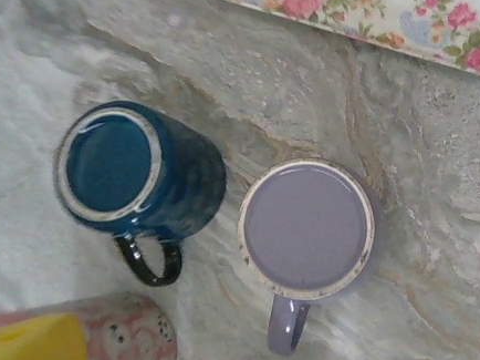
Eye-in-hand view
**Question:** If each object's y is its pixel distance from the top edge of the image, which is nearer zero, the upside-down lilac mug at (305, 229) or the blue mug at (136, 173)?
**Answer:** the blue mug

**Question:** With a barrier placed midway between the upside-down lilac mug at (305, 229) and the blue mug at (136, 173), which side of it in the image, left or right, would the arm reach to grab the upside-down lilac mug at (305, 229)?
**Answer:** right

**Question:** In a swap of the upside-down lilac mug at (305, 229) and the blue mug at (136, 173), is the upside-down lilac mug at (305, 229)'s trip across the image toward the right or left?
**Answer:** left

